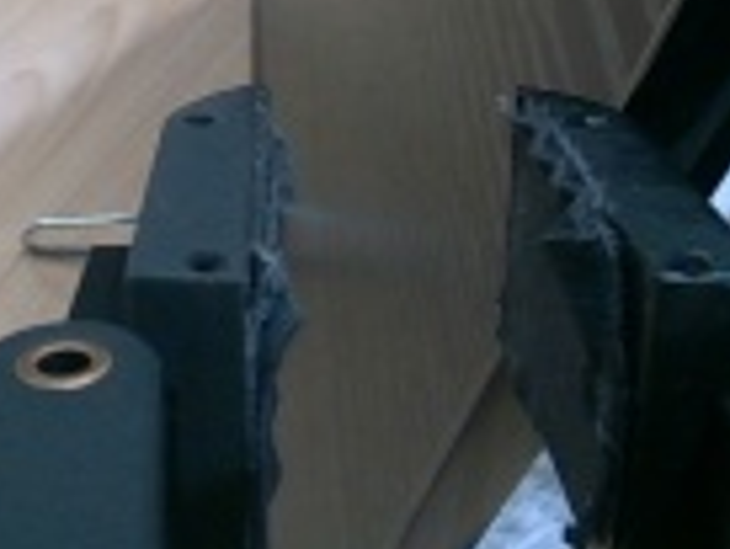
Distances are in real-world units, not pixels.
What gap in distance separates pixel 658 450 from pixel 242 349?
0.096ft

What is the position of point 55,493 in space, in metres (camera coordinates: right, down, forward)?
(-0.017, 0.012, 0.062)

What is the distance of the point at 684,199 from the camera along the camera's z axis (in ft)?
0.29

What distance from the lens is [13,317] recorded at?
12.50 inches

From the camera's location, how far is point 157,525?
0.202 feet

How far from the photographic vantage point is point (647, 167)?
0.09 meters

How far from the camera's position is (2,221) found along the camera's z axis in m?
0.33

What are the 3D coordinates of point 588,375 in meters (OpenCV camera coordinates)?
(0.016, 0.007, 0.085)

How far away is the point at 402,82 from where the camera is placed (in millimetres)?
207

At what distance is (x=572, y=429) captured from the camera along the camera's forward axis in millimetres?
90

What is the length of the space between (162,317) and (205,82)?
1.104 ft

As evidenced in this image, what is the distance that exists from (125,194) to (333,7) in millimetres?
116

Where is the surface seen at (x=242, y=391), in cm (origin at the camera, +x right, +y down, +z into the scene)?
(-0.9, 0.8, 8.1)

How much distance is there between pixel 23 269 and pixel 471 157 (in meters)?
0.20

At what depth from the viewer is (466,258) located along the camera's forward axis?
0.538 ft

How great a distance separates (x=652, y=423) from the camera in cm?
8.2
